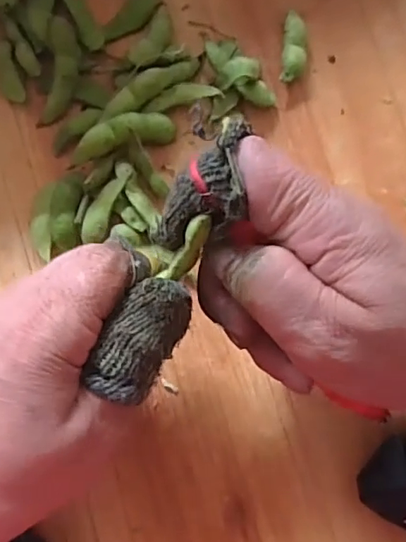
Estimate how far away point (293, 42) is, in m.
0.272
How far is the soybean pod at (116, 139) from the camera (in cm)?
25.6
